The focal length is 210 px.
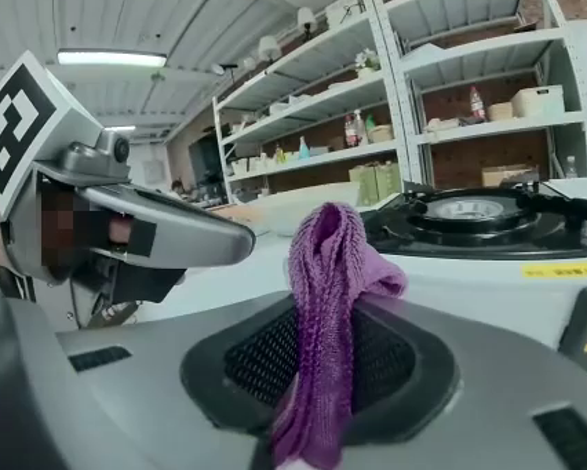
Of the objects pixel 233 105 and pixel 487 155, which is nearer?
pixel 487 155

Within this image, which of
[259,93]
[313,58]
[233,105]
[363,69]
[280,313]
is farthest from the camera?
[233,105]

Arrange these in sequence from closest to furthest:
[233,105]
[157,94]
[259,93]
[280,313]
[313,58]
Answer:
[280,313]
[313,58]
[259,93]
[233,105]
[157,94]

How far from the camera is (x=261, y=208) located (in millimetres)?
418

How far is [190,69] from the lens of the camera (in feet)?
8.34

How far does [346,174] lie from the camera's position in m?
1.99

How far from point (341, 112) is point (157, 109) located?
4.27 m

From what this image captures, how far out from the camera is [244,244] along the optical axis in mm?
141

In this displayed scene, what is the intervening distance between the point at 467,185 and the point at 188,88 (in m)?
4.54

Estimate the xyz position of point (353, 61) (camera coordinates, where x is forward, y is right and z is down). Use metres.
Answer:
(1.390, 0.502, -1.518)

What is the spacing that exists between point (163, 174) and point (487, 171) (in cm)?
655.1

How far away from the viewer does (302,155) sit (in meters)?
1.57

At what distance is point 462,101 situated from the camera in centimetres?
105.5

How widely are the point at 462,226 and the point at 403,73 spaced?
3.925 feet

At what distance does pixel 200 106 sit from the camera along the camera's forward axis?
10.999 feet

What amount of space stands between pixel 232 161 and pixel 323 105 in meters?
1.20

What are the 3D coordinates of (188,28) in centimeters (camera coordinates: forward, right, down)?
(161.1, -136.0, -230.3)

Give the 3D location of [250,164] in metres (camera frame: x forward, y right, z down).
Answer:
(2.003, -0.446, -0.686)

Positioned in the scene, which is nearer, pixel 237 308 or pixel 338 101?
pixel 237 308

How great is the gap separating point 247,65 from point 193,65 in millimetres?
1587

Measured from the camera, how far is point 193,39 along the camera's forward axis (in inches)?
72.44

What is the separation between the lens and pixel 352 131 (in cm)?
120.6

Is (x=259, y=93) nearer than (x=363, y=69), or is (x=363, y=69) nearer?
(x=363, y=69)
